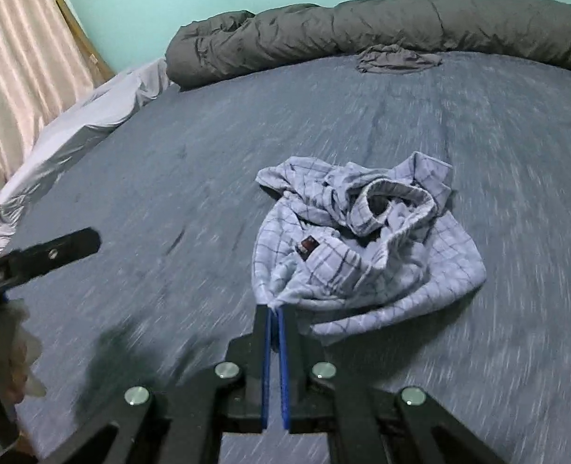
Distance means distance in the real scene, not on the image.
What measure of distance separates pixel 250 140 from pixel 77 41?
1863 mm

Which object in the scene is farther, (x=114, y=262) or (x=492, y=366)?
(x=114, y=262)

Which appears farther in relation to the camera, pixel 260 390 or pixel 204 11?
pixel 204 11

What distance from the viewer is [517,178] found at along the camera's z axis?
0.864 feet

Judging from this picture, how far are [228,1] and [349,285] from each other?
1377mm

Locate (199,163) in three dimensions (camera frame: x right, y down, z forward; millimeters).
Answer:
(-151, -121, 493)

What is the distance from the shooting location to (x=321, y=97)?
1.792ft

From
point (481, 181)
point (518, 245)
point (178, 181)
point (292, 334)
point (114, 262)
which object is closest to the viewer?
point (292, 334)

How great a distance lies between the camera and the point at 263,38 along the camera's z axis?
74.7 centimetres

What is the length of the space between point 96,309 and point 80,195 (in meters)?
0.44

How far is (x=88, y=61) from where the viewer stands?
4.485 feet

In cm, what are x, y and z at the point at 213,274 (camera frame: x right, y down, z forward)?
(-7.8, 4.5, 31.1)

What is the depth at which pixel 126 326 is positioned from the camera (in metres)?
0.29

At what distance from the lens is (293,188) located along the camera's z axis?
292 millimetres

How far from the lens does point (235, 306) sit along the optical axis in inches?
10.77

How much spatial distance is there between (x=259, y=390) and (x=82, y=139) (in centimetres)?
116.0

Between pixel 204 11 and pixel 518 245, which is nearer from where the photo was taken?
pixel 518 245

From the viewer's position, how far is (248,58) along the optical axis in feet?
2.62

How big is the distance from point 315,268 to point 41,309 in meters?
0.51

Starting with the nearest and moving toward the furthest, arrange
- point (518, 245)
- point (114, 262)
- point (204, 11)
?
point (518, 245) < point (114, 262) < point (204, 11)

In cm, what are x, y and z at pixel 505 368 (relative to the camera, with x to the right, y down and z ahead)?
(16.9, 9.9, 15.7)

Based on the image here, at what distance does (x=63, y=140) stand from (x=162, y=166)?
0.67 meters

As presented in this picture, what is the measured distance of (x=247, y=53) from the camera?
0.78 meters
